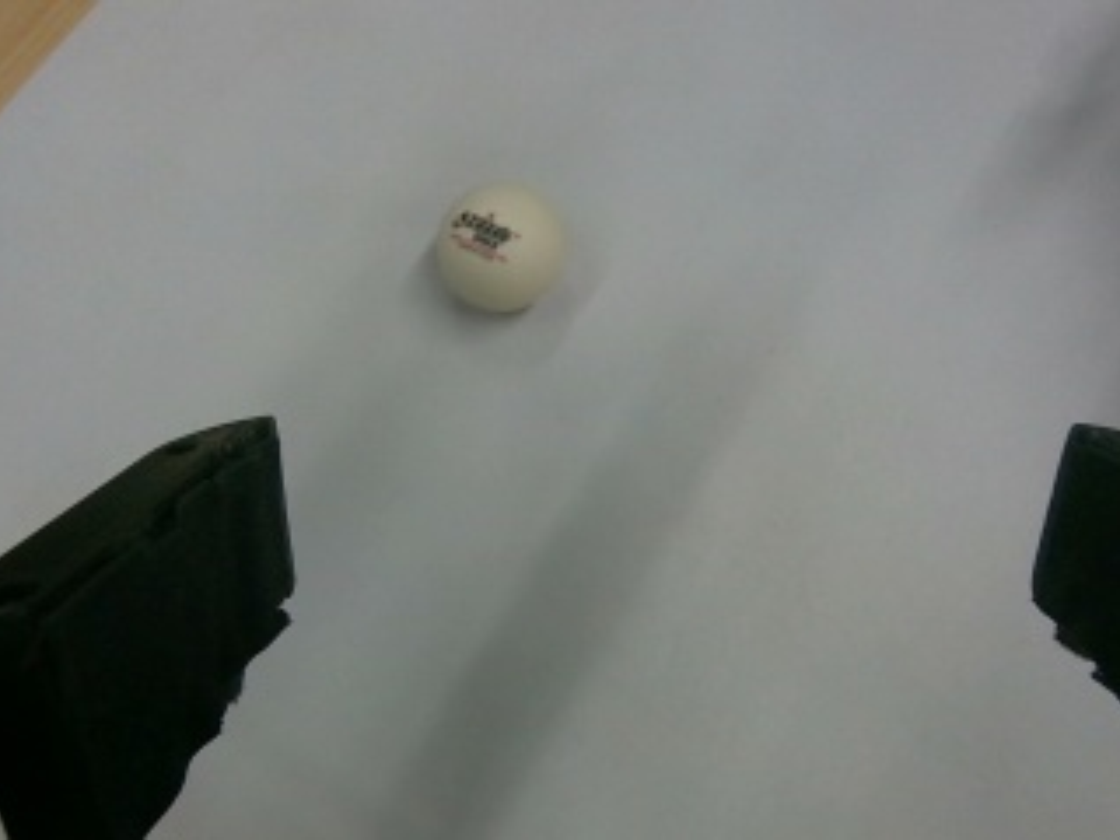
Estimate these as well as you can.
[INFO] object width the white table tennis ball: 3.8 centimetres.
[INFO] range to the white table tennis ball: 22.3 centimetres.
